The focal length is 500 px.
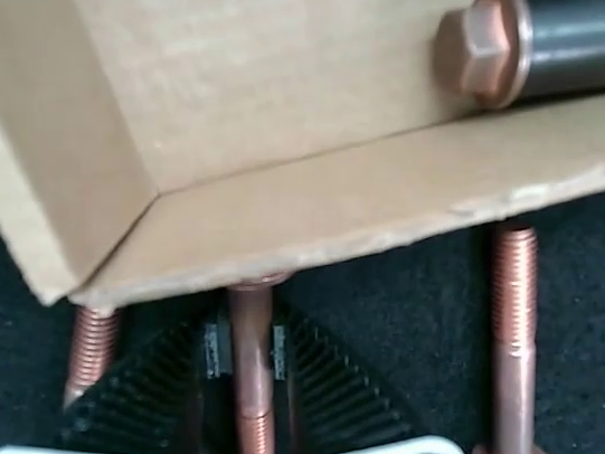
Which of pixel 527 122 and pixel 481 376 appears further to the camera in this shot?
pixel 481 376

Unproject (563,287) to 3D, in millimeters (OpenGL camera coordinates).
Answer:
(76, -18, -149)

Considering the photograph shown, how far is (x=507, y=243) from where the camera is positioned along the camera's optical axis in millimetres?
138

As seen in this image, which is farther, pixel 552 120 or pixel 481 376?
pixel 481 376

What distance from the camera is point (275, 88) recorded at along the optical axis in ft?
0.397

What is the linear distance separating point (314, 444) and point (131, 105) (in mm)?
85

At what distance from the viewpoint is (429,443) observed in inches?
3.10

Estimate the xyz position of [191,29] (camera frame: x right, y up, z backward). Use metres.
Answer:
(-0.025, 0.045, -0.116)

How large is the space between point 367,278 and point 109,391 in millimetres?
76

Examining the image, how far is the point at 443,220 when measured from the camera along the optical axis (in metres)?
0.082

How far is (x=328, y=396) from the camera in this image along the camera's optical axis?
0.096 metres

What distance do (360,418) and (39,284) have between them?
0.058 metres

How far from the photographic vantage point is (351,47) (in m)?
0.120

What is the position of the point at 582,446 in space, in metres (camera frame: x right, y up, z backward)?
(0.092, -0.072, -0.165)

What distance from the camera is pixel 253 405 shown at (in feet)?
0.433

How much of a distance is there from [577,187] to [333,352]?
5.6 cm

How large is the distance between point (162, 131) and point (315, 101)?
1.48 inches

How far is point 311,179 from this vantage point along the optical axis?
0.367 ft

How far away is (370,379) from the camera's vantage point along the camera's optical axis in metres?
0.098

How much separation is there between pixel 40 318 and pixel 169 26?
8.1cm
